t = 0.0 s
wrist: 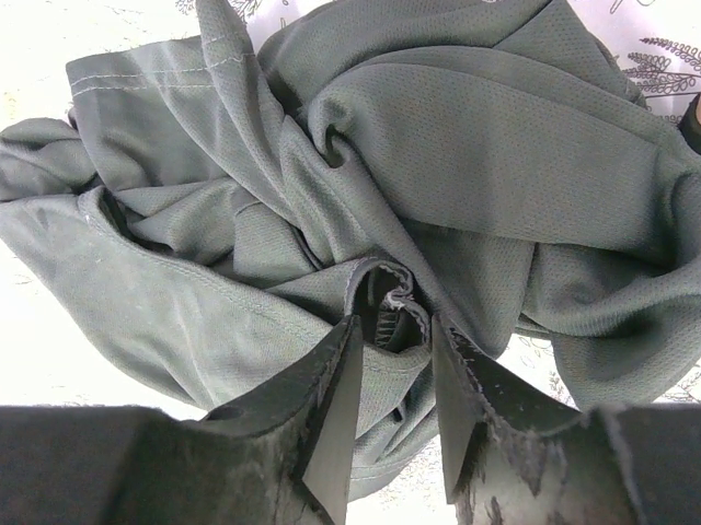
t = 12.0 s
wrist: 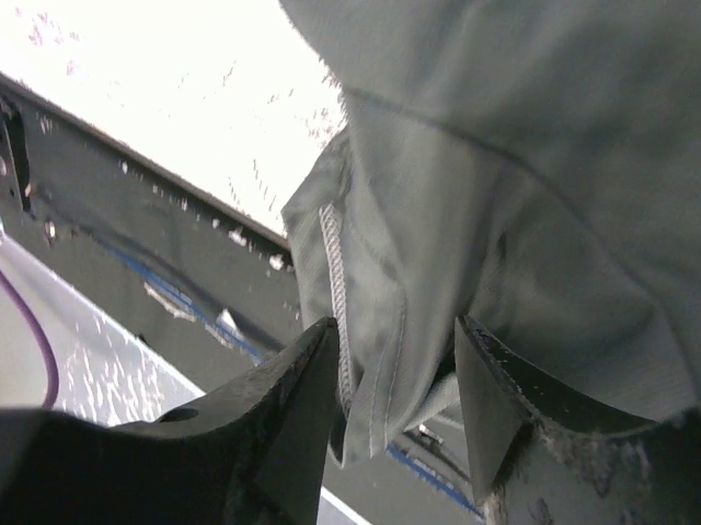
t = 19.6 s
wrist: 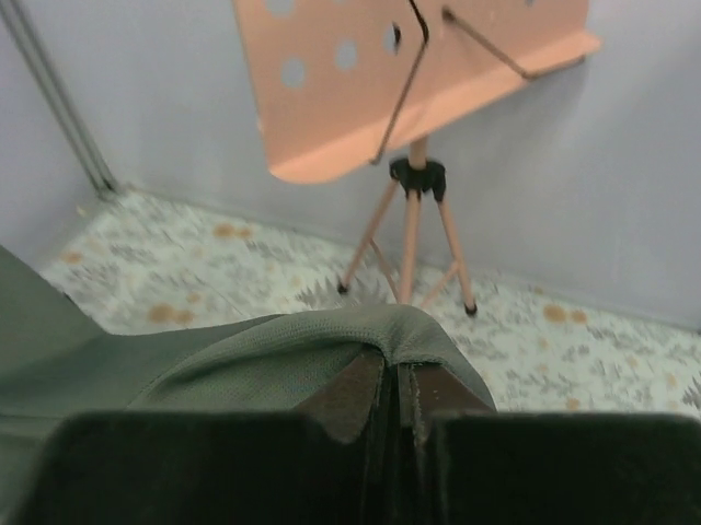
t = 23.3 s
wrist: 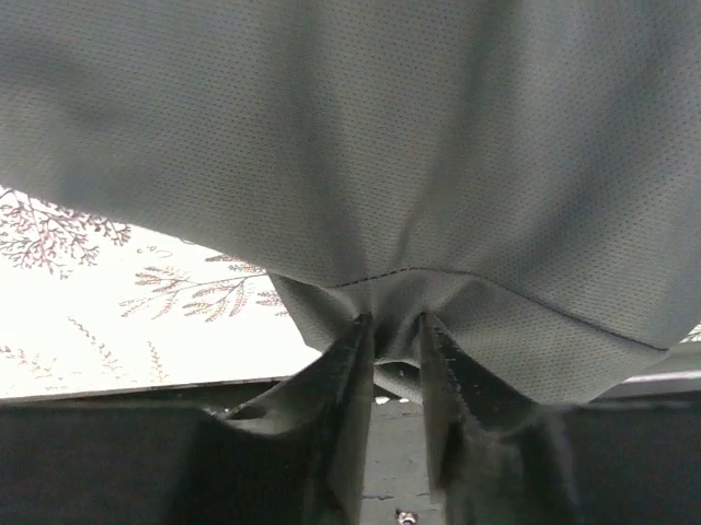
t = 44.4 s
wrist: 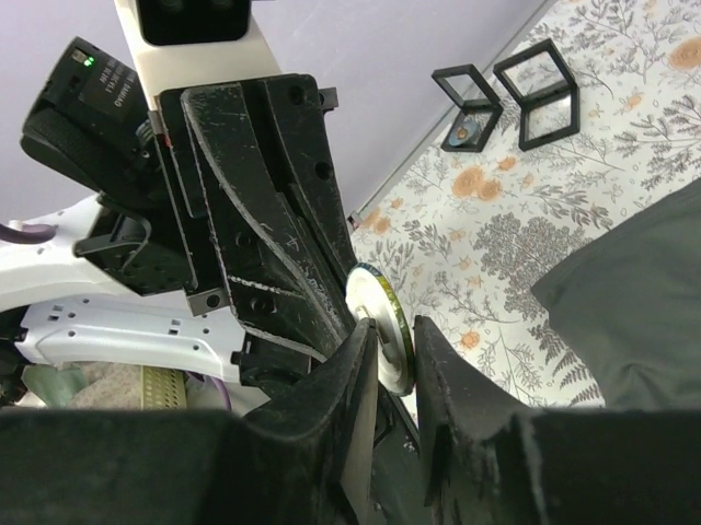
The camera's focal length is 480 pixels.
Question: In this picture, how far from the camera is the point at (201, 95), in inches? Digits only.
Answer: 7.1

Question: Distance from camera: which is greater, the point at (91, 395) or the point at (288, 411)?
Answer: point at (91, 395)

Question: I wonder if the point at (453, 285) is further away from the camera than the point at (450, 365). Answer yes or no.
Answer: Yes

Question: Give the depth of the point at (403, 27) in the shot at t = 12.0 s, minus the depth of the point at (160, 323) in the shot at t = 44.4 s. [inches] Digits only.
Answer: -13.3

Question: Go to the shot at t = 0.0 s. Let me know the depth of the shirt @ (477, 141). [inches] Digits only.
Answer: 5.2

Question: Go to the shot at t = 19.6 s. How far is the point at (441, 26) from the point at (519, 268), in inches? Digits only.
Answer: 20.3

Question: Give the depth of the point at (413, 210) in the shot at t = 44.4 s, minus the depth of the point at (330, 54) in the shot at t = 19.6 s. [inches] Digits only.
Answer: 12.7

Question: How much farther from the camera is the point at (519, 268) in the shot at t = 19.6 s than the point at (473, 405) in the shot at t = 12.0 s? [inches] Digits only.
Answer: 26.6

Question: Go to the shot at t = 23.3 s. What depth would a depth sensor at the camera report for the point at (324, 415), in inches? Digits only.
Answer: 2.9

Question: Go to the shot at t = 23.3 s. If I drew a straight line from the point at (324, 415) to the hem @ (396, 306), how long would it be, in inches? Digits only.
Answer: 2.8

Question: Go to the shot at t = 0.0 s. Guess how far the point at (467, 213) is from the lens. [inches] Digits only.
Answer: 5.5

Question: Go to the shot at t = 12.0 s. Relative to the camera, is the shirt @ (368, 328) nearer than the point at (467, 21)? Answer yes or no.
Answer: No

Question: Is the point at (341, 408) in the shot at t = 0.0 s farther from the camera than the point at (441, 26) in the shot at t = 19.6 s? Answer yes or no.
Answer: No

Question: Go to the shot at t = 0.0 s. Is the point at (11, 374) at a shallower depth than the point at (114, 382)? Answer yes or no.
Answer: No

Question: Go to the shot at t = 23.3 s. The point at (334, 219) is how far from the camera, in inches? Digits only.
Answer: 5.2

